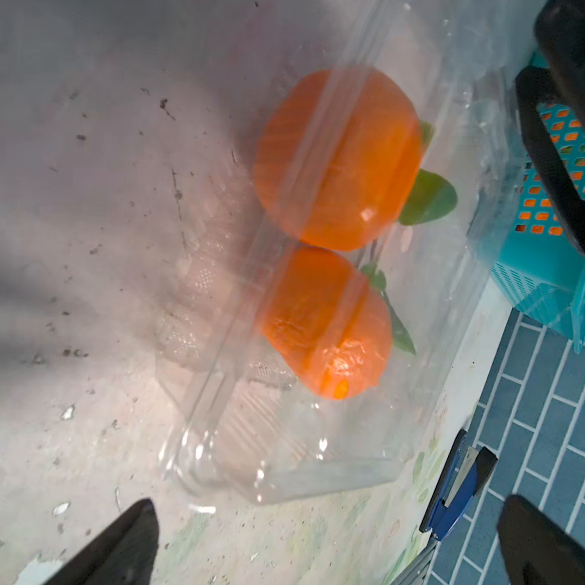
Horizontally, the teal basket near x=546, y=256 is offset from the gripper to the right.
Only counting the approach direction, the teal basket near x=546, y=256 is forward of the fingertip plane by 206 mm.
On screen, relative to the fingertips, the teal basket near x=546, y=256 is higher.
